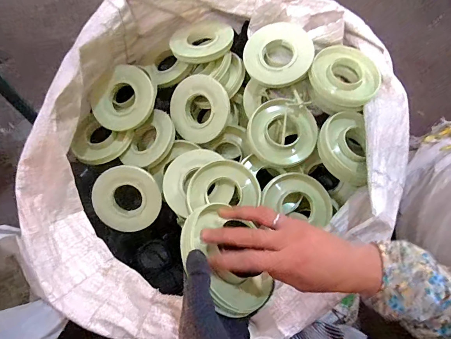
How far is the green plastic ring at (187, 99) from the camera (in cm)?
60.6
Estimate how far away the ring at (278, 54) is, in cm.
59.1
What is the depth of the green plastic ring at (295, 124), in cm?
57.5
